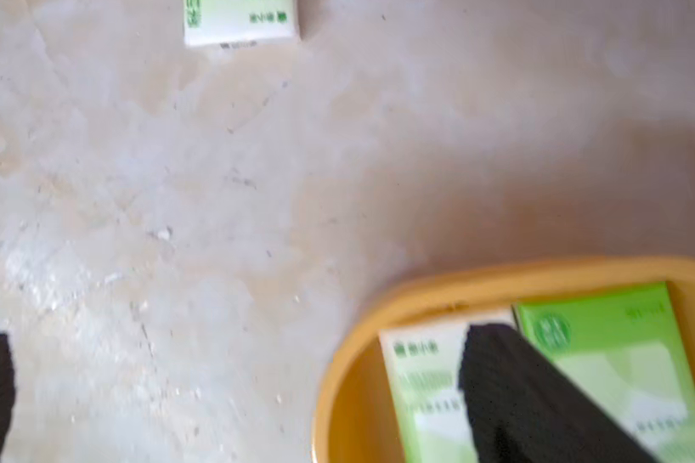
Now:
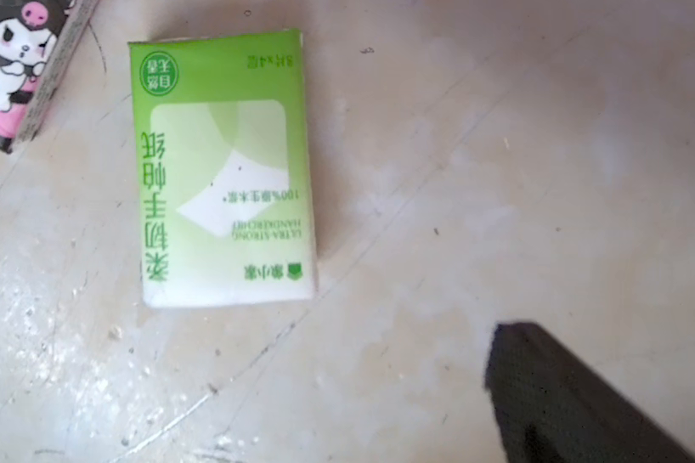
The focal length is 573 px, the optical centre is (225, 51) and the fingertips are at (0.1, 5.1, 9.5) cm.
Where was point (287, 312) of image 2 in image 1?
[280, 72]
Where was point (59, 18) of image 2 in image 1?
out of view
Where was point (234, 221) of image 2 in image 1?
out of view
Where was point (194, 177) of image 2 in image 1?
out of view
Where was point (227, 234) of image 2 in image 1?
out of view
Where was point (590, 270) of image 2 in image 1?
[489, 39]
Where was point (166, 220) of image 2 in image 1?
out of view
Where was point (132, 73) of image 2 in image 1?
out of view
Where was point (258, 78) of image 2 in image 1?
out of view
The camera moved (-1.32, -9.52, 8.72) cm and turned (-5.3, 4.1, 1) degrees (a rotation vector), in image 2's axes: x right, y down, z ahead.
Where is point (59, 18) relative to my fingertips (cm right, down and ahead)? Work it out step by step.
Match in image 1: out of view, so can't triangulate
Depth by eye ≈ 17.5 cm
Right of the camera = (x − centre x) × depth / focal length = (59 − 225) × 17.5 / 573 = -5.1 cm
Down from the camera = (y − centre y) × depth / focal length = (18 − 51) × 17.5 / 573 = -1.0 cm
Offset = (right, down, depth) − fingertips = (-5.1, -1.0, 17.5) − (0.1, 5.1, 9.5) = (-5.2, -6.1, 8.0) cm
Would closing now pinch that exact spot? no
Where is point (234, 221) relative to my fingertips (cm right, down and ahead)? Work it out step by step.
Match in image 1: out of view, so can't triangulate
Depth by eye ≈ 16.2 cm
Right of the camera ≈ 0.3 cm
Down from the camera ≈ 4.5 cm
Offset = (right, down, depth) − fingertips = (0.3, 4.5, 16.2) − (0.1, 5.1, 9.5) = (0.2, -0.6, 6.7) cm
Would closing now pinch that exact spot? no
